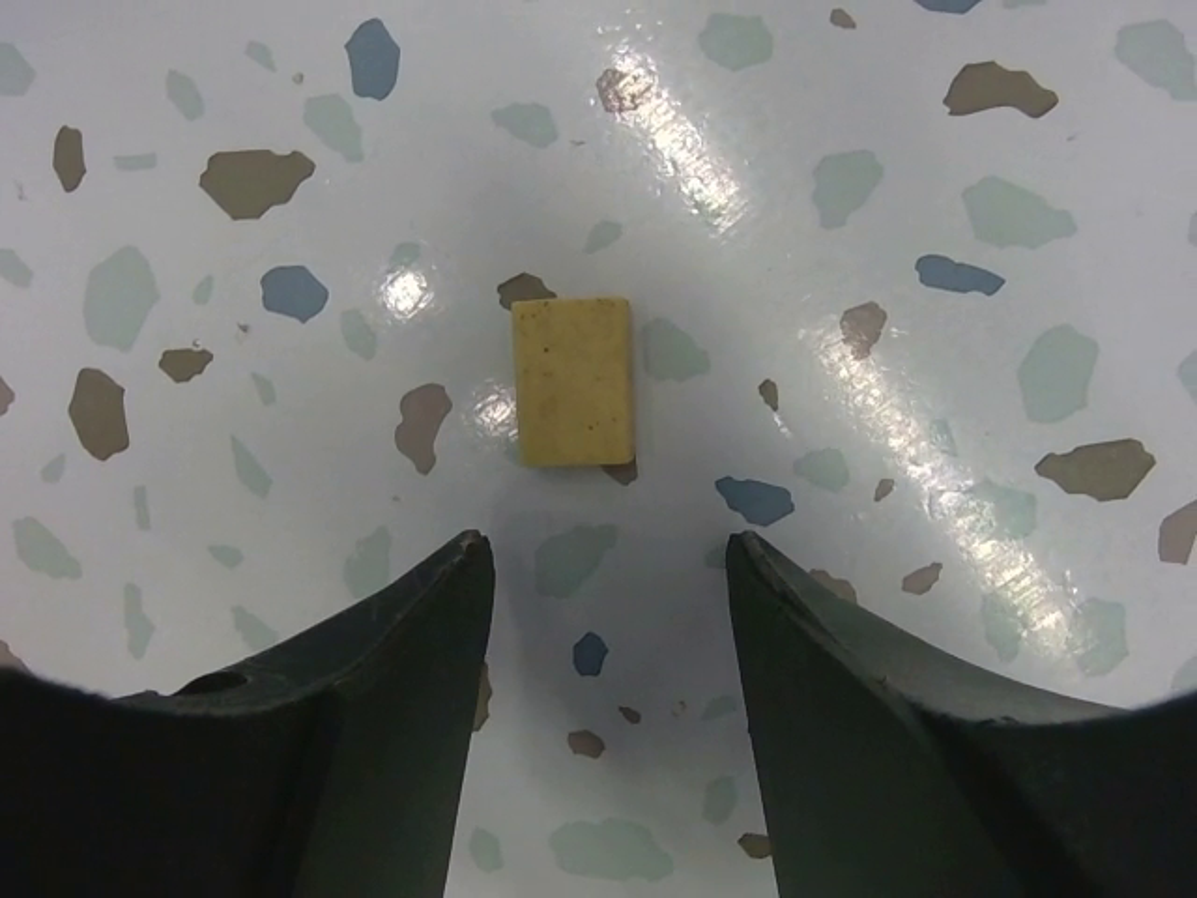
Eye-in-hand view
Query: How broad is the tan eraser (cm)? Answer in JSON.
Result: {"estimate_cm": 2.2}
Query: What does the tan eraser measure lengthwise (cm)? Answer in JSON.
Result: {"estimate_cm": 3.2}
Query: Find the distance between the tan eraser and the camera. In cm, please. Answer in JSON.
Result: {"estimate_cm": 14.3}
